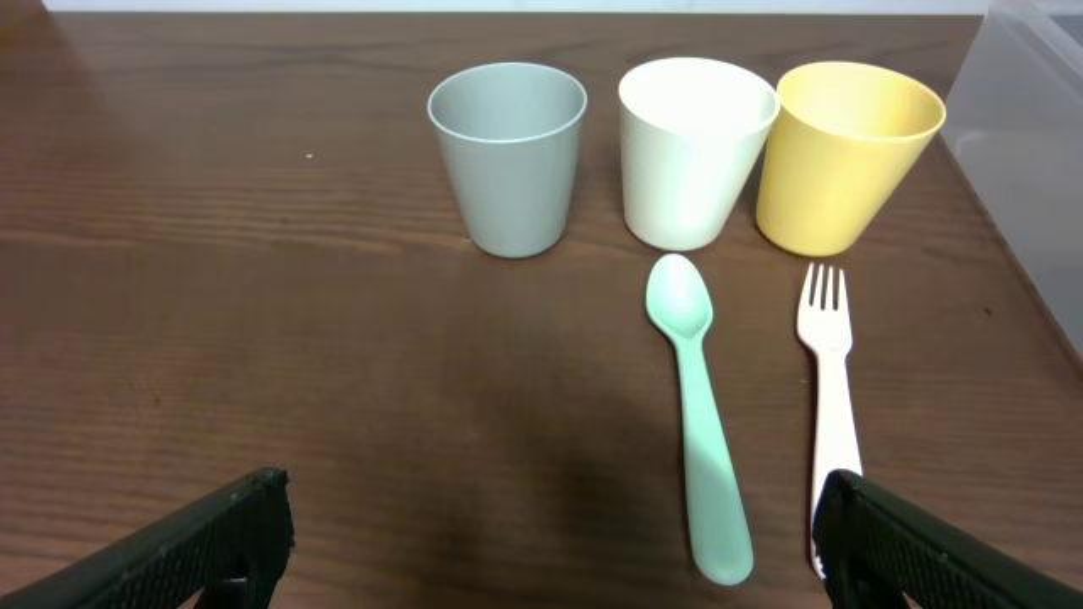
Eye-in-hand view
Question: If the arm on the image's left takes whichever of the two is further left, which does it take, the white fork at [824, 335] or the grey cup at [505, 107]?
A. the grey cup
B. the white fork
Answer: A.

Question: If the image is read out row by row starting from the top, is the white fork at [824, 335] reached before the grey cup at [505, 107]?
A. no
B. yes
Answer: A.

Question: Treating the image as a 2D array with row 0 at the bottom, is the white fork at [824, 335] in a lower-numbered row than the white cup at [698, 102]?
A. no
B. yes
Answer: B.

